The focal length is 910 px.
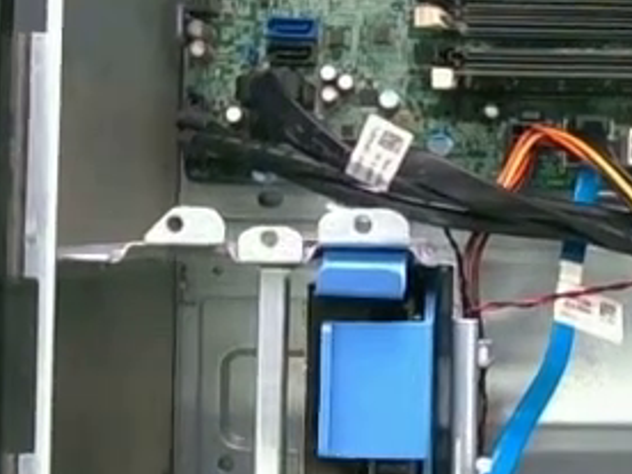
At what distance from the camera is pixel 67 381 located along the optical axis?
23.5cm

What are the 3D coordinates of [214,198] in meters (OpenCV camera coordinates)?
(-0.035, -0.014, 0.331)

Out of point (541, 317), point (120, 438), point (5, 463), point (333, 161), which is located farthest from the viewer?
point (541, 317)

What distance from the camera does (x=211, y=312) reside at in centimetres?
33.8

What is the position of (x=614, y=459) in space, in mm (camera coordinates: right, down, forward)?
(109, 81, 321)

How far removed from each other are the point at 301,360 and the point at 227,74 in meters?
0.157

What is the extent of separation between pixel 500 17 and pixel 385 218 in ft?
0.493

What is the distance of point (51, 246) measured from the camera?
17.5 cm

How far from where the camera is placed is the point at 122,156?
256mm

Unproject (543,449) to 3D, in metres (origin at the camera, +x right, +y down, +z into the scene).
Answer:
(0.083, 0.077, 0.325)

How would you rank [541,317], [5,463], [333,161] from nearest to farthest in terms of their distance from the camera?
[5,463], [333,161], [541,317]

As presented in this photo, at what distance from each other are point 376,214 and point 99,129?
90 millimetres

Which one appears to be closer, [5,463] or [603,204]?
[5,463]

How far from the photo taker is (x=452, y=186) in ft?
0.806

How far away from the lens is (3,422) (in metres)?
0.173

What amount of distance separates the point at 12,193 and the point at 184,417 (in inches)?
7.18

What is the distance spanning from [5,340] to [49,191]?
0.090 feet

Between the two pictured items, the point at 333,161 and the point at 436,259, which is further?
the point at 333,161

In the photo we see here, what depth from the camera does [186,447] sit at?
34.0cm

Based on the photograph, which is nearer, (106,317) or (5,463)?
(5,463)

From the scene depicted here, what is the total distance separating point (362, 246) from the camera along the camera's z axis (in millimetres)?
176

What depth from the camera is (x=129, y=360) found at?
0.286 m

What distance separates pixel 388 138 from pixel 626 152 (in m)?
0.091
